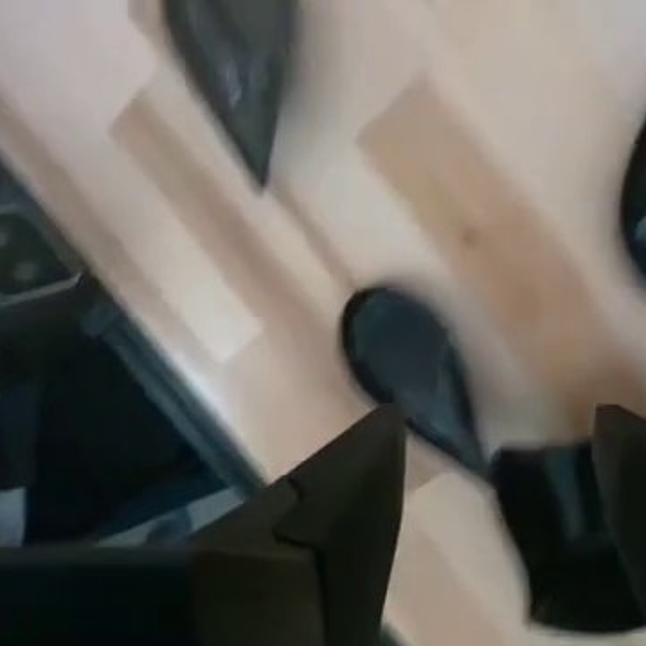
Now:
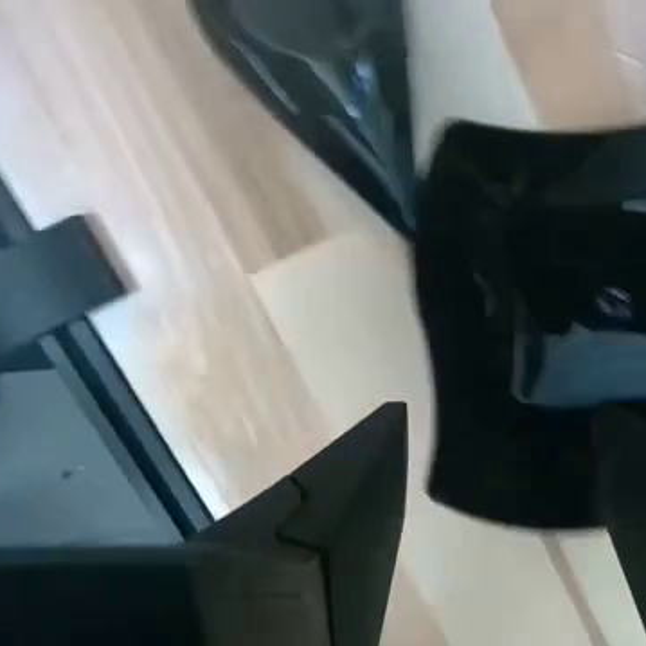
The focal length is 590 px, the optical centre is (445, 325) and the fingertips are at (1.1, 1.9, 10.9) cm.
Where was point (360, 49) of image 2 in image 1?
[440, 370]
